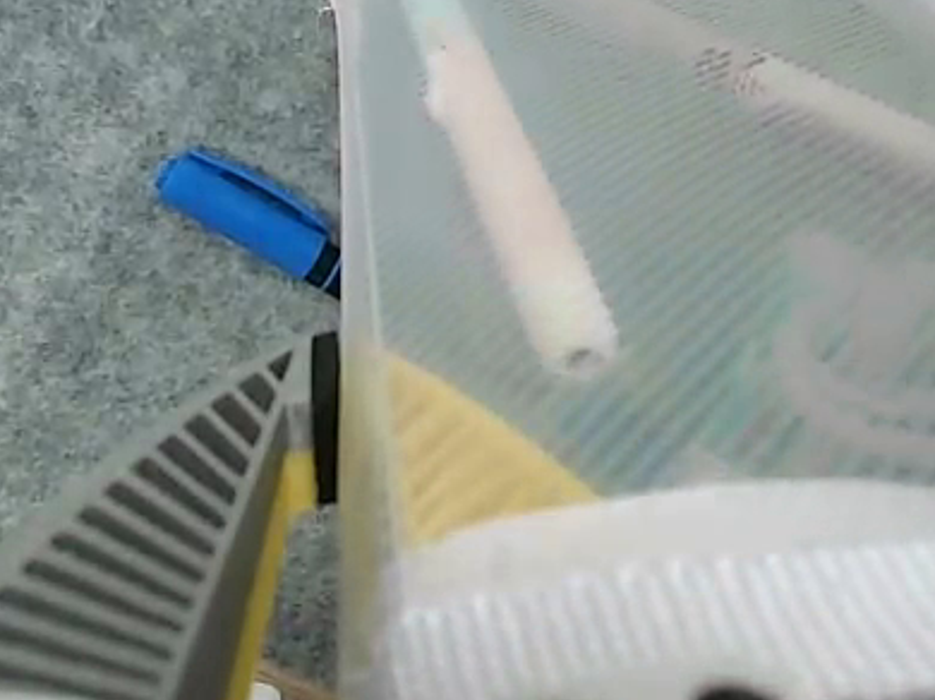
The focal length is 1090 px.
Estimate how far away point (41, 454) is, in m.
0.244
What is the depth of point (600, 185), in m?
0.181
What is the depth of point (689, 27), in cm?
18.7
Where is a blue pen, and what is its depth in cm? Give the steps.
Pixel: (207, 185)
Edges: (241, 246), (275, 186)
Size in pixels = √((275 - 241)² + (246 - 186)²) = 69 px
Physical size ≈ 1.5 cm
Depth = focal length · physical size / size in pixels = 1090 · 1.5 / 69 = 23.7 cm
